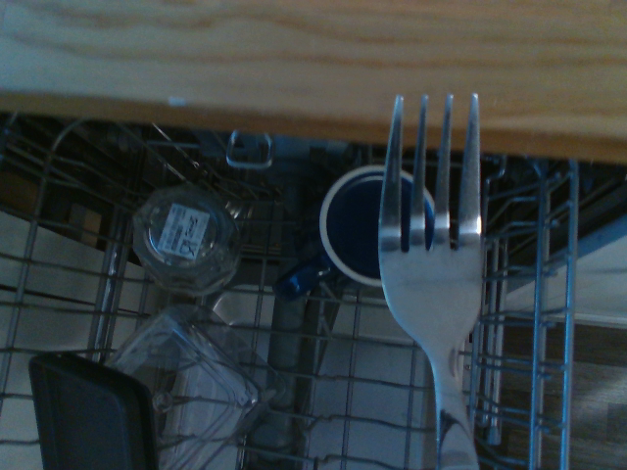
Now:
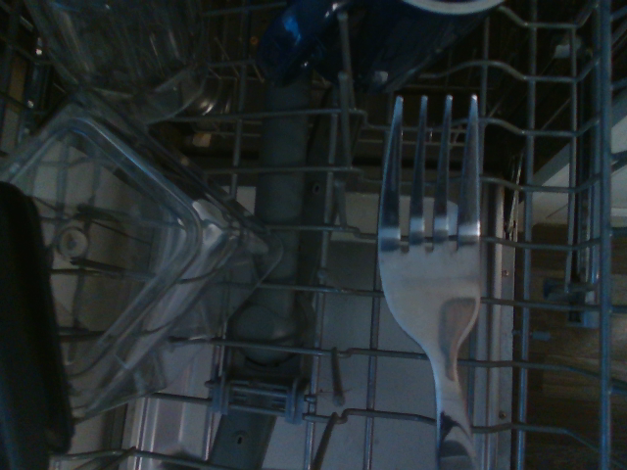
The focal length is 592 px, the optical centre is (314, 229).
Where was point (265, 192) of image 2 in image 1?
[275, 346]
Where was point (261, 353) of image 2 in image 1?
[269, 454]
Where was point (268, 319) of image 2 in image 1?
[275, 433]
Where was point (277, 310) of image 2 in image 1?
[280, 428]
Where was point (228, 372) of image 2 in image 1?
[248, 464]
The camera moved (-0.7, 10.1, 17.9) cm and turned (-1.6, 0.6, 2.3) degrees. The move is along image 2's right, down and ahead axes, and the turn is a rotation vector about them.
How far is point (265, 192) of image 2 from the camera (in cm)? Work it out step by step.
Same point in image 1: (275, 346)
Lens distortion: small
Corrected for the turn = (275, 346) rotated by (1.6, -0.6, -2.3) degrees = (273, 331)
Parallax in y = 331 - 192 = 139 px
Pixels from centre = 331 - 229 = 102 px
Depth = (focal length × move down - pixels from centre × move ahead) / parallax = (592 × 10.1 - 102 × 17.9) / 139 = (5979.2 - 1825.8) / 139 = 4153.4 / 139 = 29.9 cm
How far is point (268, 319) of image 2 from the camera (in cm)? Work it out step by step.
Same point in image 1: (275, 433)
Lens distortion: small
Corrected for the turn = (275, 433) rotated by (1.6, -0.6, -2.3) degrees = (277, 416)
Parallax in y = 416 - 319 = 97 px
Pixels from centre = 416 - 229 = 187 px
Depth = (focal length × move down - pixels from centre × move ahead) / parallax = (592 × 10.1 - 187 × 17.9) / 97 = (5979.2 - 3347.3) / 97 = 2631.9 / 97 = 27.1 cm
